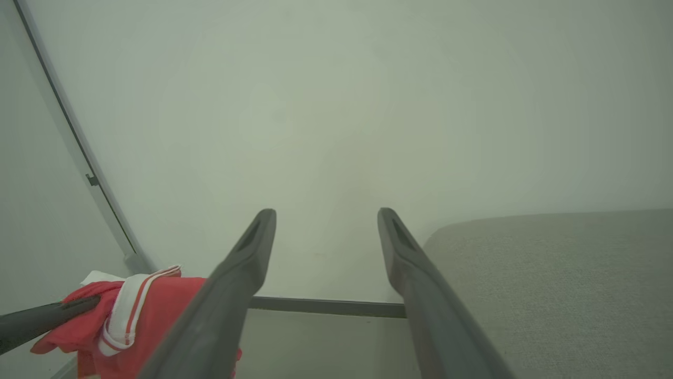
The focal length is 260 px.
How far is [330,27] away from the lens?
423mm

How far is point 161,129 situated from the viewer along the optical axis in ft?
1.960

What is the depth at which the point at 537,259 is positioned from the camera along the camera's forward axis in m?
0.315

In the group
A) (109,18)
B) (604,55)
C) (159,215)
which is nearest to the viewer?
(604,55)

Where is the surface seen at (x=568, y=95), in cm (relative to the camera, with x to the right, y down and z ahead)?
(36.3, -17.9, 39.1)

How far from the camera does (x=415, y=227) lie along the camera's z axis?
55.3cm

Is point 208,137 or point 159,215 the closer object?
point 208,137

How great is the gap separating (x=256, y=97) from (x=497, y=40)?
42.3 cm

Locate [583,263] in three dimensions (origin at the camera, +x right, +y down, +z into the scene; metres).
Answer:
(0.288, 0.063, 0.292)

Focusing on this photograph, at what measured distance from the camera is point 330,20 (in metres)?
0.418

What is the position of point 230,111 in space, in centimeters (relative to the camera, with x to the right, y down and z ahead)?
(-22.2, -20.4, 53.5)

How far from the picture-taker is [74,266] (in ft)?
2.184

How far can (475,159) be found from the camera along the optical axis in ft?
1.525

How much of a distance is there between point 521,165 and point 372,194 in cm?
27.2

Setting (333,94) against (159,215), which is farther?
(159,215)

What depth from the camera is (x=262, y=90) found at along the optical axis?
19.66 inches

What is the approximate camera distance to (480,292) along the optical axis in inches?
11.87

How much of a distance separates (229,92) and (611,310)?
0.647 meters

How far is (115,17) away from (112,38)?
0.147 ft

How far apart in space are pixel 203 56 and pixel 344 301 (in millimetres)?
651

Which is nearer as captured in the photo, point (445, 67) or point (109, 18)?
point (445, 67)

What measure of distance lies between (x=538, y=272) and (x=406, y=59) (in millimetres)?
364

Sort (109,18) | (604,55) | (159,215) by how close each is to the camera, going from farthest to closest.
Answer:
(159,215) > (109,18) > (604,55)
